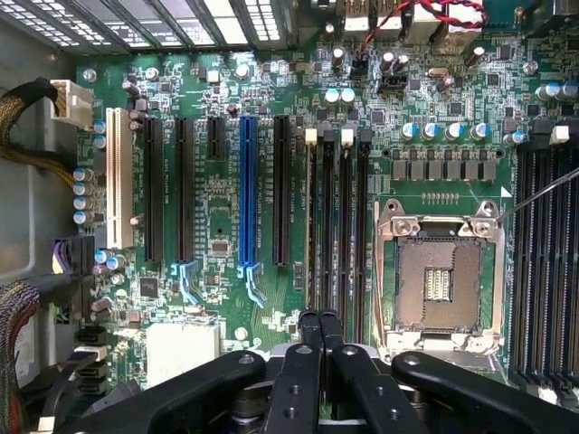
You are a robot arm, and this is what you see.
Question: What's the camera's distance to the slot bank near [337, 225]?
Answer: Close to 21.8 centimetres.

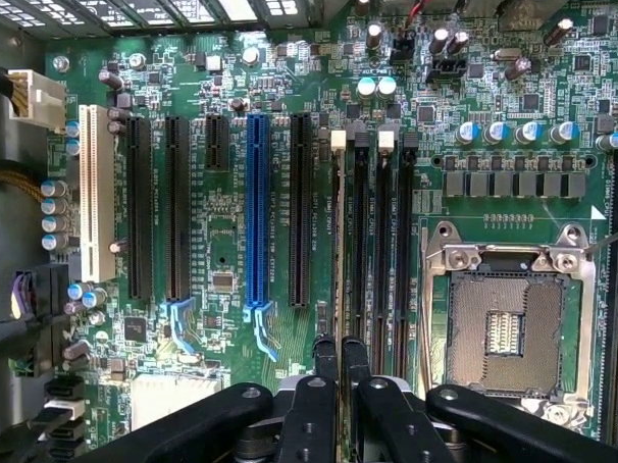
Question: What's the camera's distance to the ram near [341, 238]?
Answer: Close to 18.9 centimetres.

